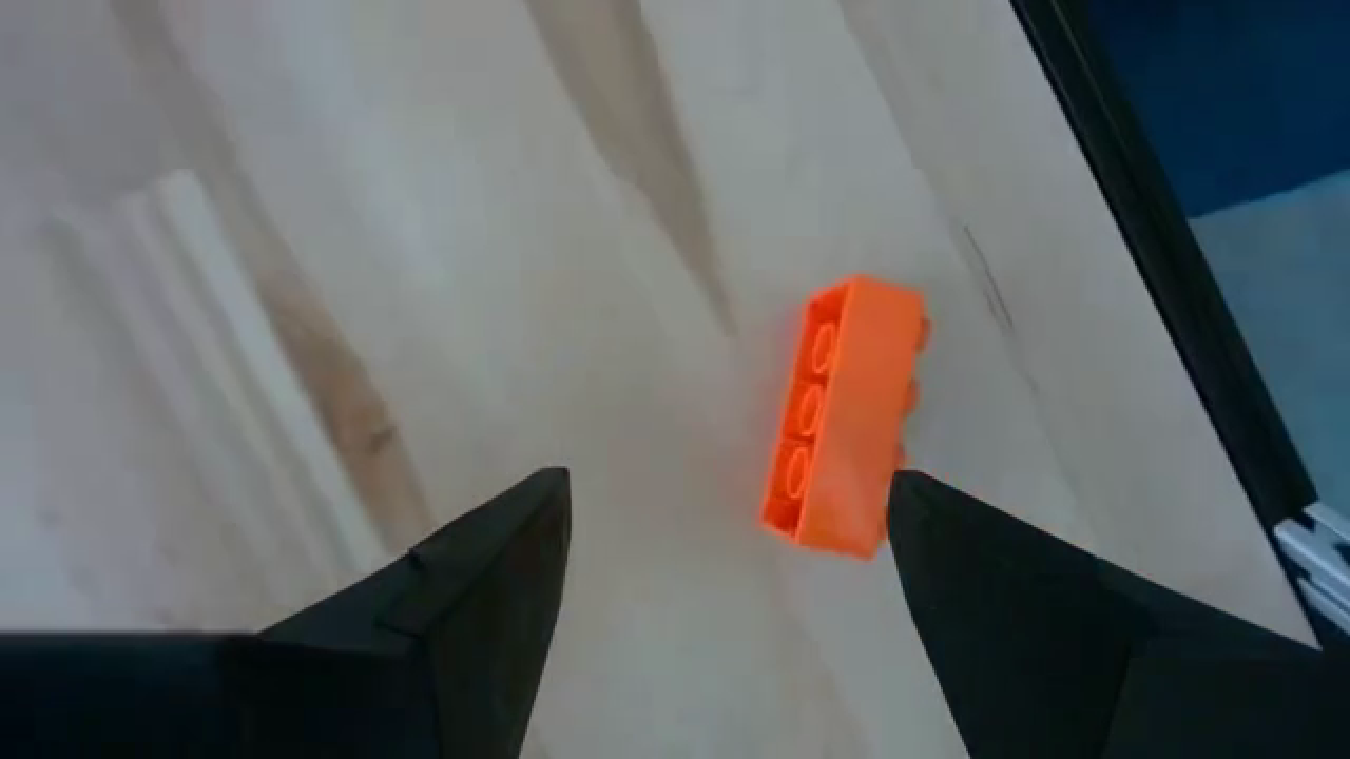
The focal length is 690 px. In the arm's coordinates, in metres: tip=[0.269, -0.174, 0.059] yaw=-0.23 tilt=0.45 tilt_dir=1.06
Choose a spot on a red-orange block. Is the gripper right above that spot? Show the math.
Red-orange block: at (846, 414)
Where the gripper would land: (683, 479)
Gap right in the picture ≈ 0.032 m
Gap up in the picture ≈ 0.017 m
Picture right, in the arm's axes = (cos(yaw), sin(yaw)) = (cos(-0.23), sin(-0.23)) = (0.974, -0.228)
Picture up, in the arm's axes = (-sin(yaw), cos(yaw)) = (0.228, 0.974)
Move = gap right · picture right + gap up · picture up = 0.032 · (0.974, -0.228) + 0.017 · (0.228, 0.974) = (0.035, 0.009) m
Target = tip + move = (0.269, -0.174) + (0.035, 0.009) = (0.304, -0.165) m
Distance to move = √(0.035² + 0.009²) = 0.036 m
Lined up (within 0.02 m)? 0.036 ≥ 0.02, so no
